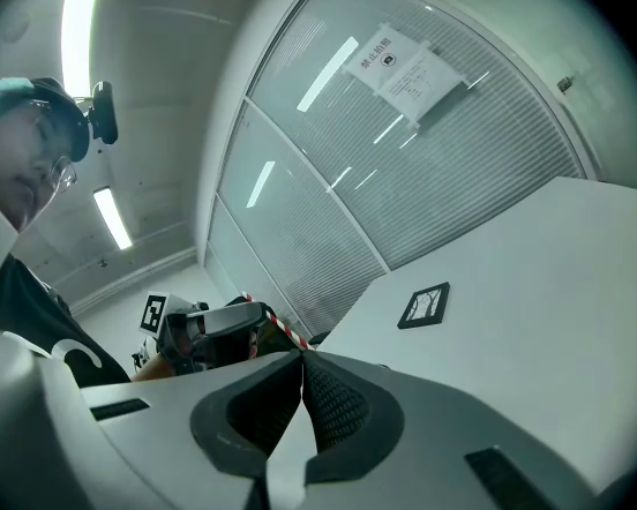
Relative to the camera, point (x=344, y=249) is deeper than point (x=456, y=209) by 42.5 centimetres.
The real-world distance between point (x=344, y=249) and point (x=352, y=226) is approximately 16.3 centimetres.
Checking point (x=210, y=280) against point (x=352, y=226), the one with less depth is point (x=352, y=226).
